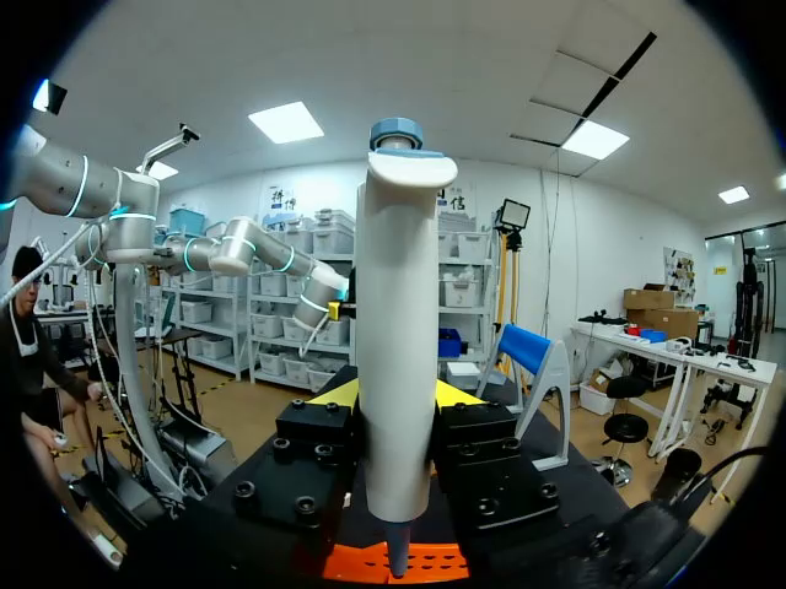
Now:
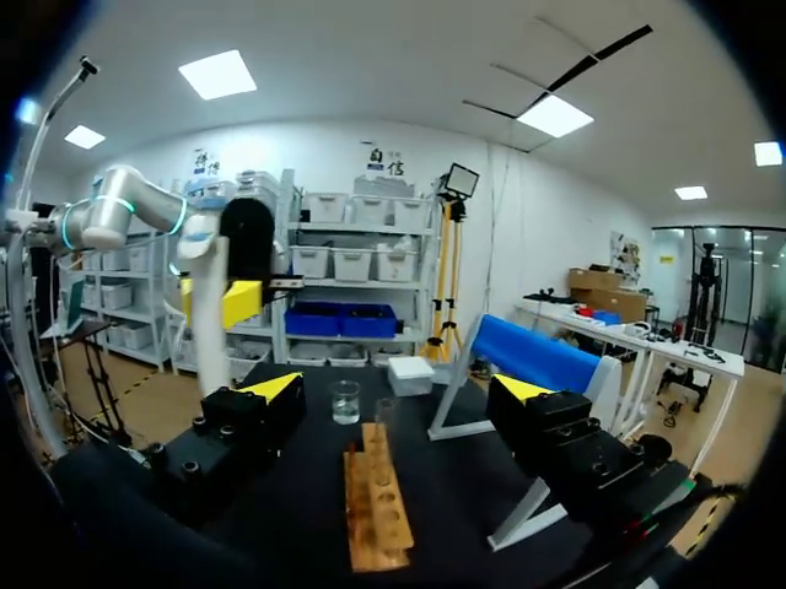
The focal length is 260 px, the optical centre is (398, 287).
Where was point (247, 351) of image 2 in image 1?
[324, 366]
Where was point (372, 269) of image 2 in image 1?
[440, 296]
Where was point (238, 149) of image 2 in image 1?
[308, 186]
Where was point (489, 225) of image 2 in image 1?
[546, 251]
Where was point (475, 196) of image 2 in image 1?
[530, 226]
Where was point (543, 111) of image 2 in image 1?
[583, 136]
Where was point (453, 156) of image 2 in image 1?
[509, 187]
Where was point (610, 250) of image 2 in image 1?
[665, 267]
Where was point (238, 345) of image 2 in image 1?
[316, 360]
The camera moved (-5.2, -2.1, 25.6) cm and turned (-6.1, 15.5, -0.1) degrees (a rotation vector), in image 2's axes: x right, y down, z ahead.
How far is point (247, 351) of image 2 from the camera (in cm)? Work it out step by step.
Match in image 1: (324, 366)
Lens distortion: too large to triangulate
Depth ≈ 191.6 cm
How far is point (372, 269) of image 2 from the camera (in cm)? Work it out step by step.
Match in image 1: (440, 296)
Lens distortion: small
With the camera's turn undone = (440, 296) rotated by (6.1, -15.5, 0.1) degrees = (369, 268)
Parallax in x = 369 - 372 = -3 px, too small to triangulate
Depth ≈ 198.1 cm
